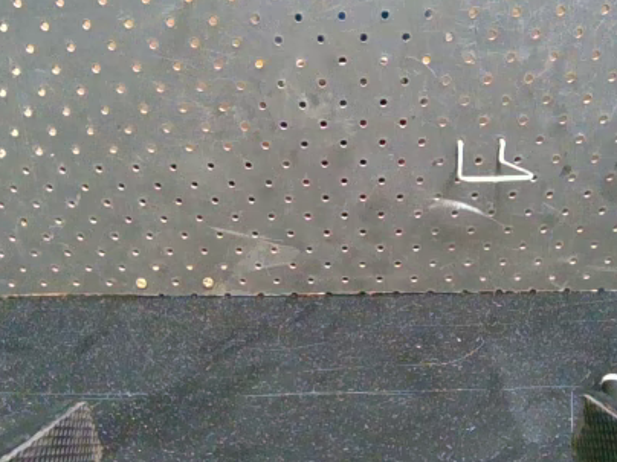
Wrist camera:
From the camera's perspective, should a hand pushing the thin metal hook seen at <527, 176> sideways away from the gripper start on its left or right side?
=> left
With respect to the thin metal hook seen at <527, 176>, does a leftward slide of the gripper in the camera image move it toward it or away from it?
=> away from it
